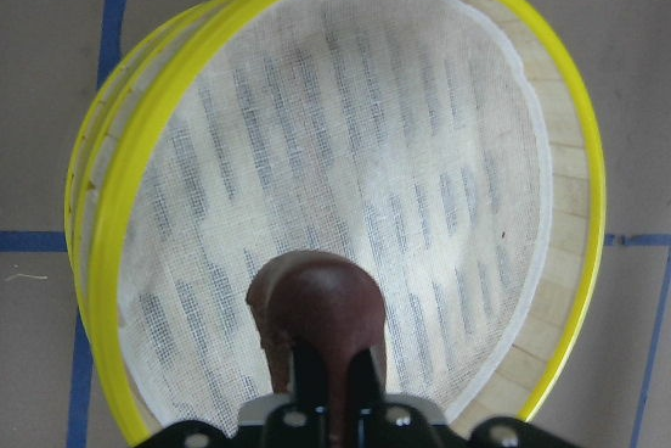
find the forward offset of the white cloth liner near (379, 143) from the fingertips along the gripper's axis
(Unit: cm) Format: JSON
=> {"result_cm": 9.7}
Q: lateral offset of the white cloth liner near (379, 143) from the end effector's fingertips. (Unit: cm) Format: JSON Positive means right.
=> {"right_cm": 3.0}
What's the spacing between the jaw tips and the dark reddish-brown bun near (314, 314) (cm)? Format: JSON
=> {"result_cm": 3.0}
